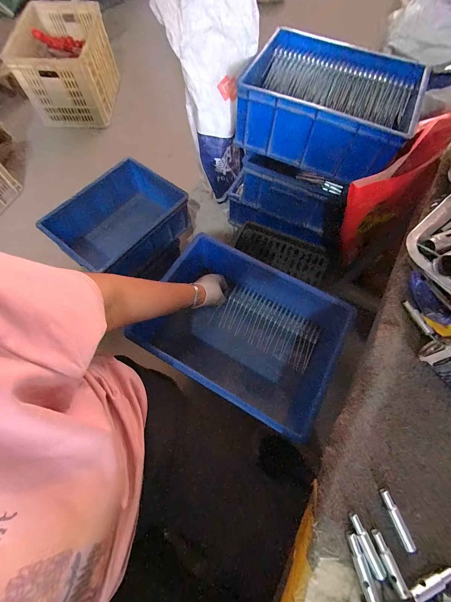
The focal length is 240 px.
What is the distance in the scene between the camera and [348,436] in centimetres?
28.7

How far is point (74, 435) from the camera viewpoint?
0.671 feet

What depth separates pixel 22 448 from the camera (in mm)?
166

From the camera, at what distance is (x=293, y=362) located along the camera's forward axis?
62.0 cm

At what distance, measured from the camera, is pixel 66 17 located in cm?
135.5

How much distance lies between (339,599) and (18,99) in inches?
92.12

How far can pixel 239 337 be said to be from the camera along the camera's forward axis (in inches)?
25.34

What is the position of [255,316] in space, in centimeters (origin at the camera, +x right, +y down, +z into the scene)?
(8.1, 4.2, 66.5)

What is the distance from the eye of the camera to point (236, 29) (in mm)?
603

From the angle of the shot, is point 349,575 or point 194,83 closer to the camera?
point 349,575

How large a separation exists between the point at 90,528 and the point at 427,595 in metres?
0.322

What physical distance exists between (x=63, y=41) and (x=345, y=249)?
202.7cm

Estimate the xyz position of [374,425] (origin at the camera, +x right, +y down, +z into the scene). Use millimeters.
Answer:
(178, 148, 292)

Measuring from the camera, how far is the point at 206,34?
0.632 m

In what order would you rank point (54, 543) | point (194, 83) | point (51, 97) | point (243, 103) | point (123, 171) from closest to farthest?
point (54, 543) → point (243, 103) → point (194, 83) → point (123, 171) → point (51, 97)

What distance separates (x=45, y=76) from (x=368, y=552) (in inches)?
74.61

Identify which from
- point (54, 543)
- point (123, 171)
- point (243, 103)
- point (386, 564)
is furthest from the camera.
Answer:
point (123, 171)

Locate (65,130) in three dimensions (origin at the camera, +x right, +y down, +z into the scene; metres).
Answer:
(-1.021, -1.086, 1.560)

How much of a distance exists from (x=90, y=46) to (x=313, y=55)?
1282mm

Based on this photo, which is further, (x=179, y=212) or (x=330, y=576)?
(x=179, y=212)

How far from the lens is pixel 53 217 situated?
2.805 feet

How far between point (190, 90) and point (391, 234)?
74.0 centimetres

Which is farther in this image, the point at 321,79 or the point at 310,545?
the point at 321,79
